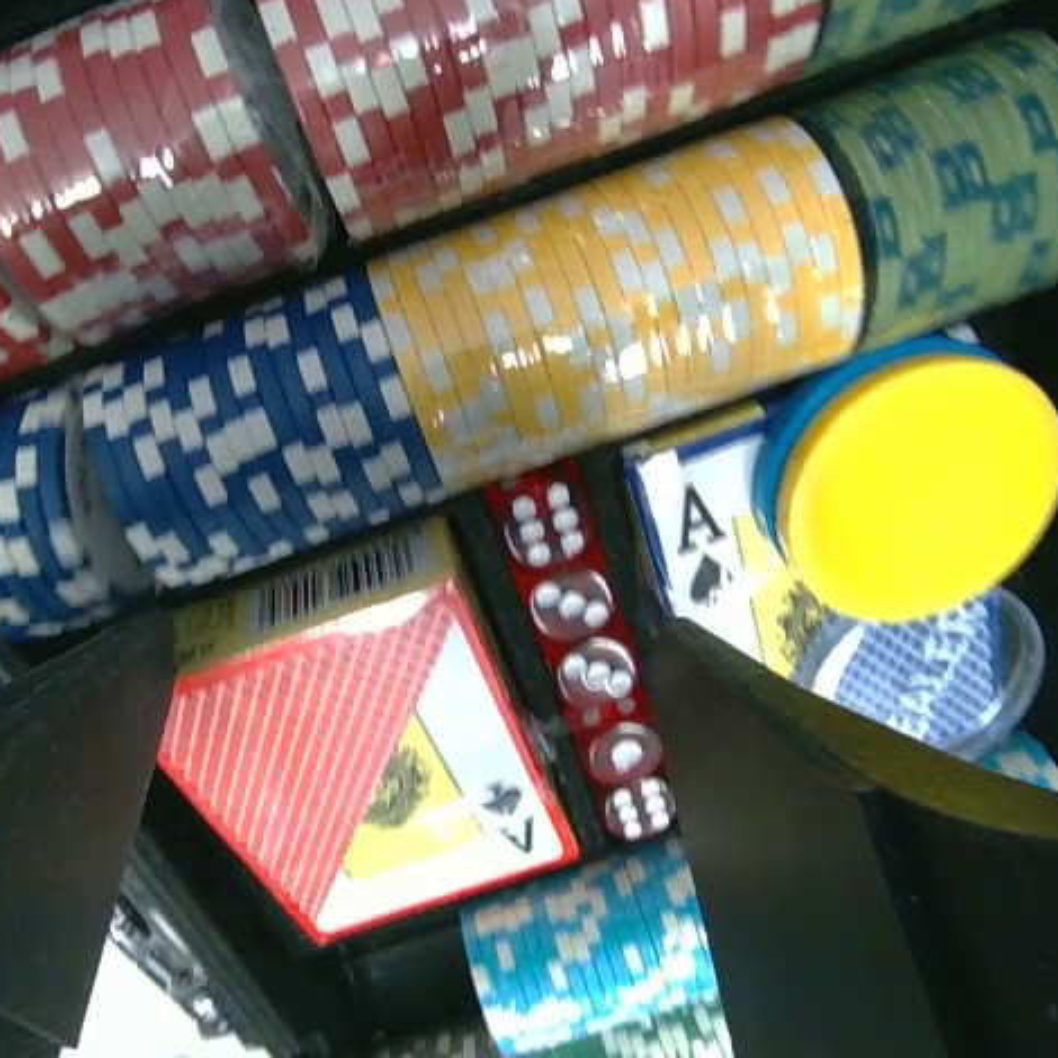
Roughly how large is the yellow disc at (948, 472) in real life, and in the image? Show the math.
Actual span ≈ 5.0 cm
Endpoints: (786, 553), (1056, 419)
Apparent span = √((1056 - 786)² + (553 - 419)²) = 301 px
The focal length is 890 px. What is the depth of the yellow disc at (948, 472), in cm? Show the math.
Depth = focal length × actual span / apparent span = 890 × 5.0 / 301 = 14.8 cm
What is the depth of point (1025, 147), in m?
0.120
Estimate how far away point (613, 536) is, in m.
0.168
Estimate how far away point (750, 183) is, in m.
0.123
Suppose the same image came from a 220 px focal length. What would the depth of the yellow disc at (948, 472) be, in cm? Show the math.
Depth = focal length × actual span / apparent span = 220 × 5.0 / 301 = 3.7 cm
